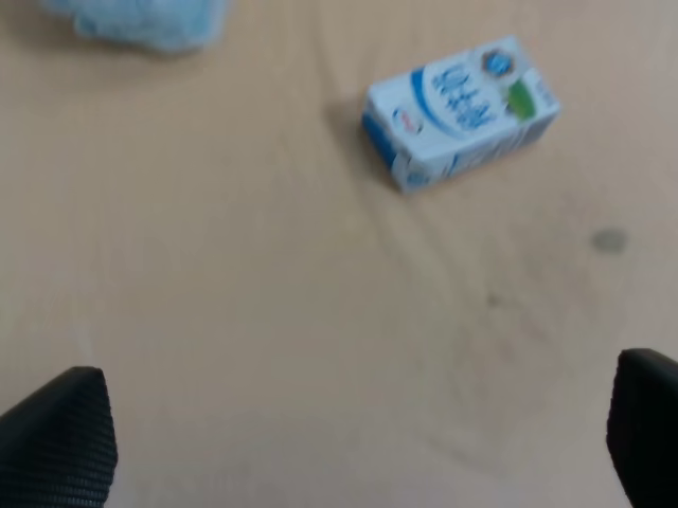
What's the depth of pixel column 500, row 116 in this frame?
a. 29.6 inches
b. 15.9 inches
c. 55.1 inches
b. 15.9 inches
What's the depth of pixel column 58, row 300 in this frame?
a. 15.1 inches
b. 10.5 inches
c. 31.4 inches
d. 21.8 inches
a. 15.1 inches
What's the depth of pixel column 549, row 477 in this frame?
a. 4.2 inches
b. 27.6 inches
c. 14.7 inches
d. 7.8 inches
c. 14.7 inches
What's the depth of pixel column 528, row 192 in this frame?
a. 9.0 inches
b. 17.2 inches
b. 17.2 inches
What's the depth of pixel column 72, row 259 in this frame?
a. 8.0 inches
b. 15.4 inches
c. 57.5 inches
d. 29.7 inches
b. 15.4 inches
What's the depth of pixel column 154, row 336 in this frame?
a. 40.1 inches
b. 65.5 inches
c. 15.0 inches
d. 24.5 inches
c. 15.0 inches
